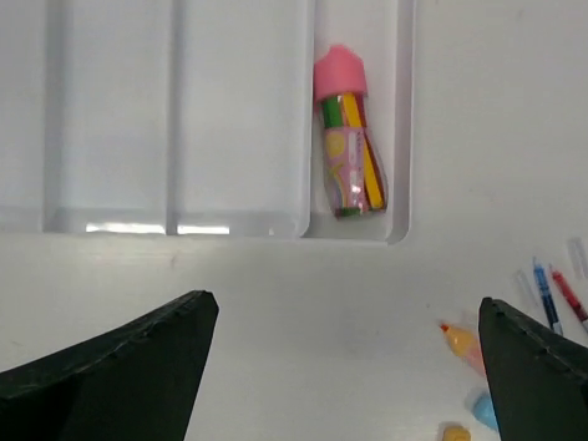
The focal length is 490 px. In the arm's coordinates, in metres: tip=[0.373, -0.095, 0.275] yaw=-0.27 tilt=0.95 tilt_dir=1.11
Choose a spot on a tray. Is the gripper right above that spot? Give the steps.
Tray: at (137, 91)
Going straight down, the gripper lands at: (274, 284)
Offset right in the picture ≈ -0.106 m
Offset up in the picture ≈ 0.146 m
Picture right, in the arm's axes = (cos(yaw), sin(yaw)) = (cos(-0.27), sin(-0.27)) = (0.964, -0.267)
Picture up, in the arm's axes = (-sin(yaw), cos(yaw)) = (0.267, 0.964)
Move = offset right * picture right + offset up * picture up = -0.106 * (0.964, -0.267) + 0.146 * (0.267, 0.964) = (-0.063, 0.169) m
Target = tip + move = (0.373, -0.095) + (-0.063, 0.169) = (0.310, 0.074) m
Length of the move = sqrt((-0.063)^2 + 0.169^2) = 0.180 m
Lined up (within 0.02 m)? 0.180 >= 0.02, so no
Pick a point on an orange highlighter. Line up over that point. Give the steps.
Orange highlighter: at (461, 340)
Going straight down, the gripper lands at: (274, 284)
Offset right in the picture ≈ 0.162 m
Offset up in the picture ≈ -0.048 m
Picture right, in the arm's axes = (cos(yaw), sin(yaw)) = (cos(-0.27), sin(-0.27)) = (0.964, -0.267)
Picture up, in the arm's axes = (-sin(yaw), cos(yaw)) = (0.267, 0.964)
Move = offset right * picture right + offset up * picture up = 0.162 * (0.964, -0.267) + (-0.048) * (0.267, 0.964) = (0.143, -0.090) m
Target = tip + move = (0.373, -0.095) + (0.143, -0.090) = (0.516, -0.185) m
Length of the move = sqrt(0.143^2 + (-0.090)^2) = 0.169 m
Already lined up (within 0.02 m)? 0.169 >= 0.02, so no
